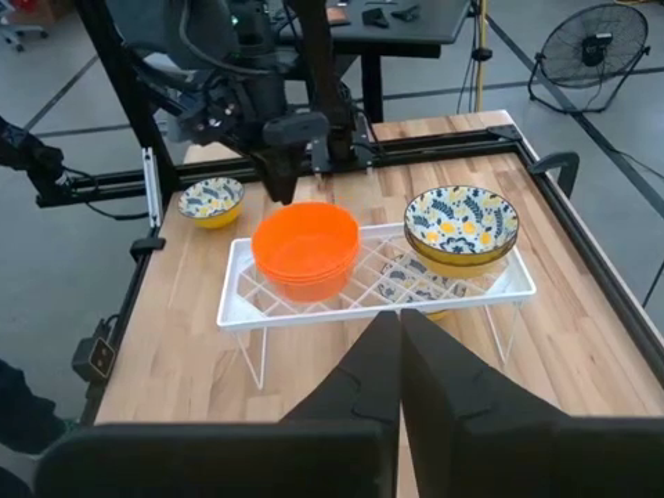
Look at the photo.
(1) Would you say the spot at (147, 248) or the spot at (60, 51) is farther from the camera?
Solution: spot at (60, 51)
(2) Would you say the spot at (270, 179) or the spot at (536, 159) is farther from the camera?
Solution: spot at (536, 159)
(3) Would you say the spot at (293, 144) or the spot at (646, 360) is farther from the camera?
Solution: spot at (646, 360)
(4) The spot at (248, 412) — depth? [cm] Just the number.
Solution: 57.5
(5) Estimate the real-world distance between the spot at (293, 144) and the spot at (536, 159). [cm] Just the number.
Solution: 62.0
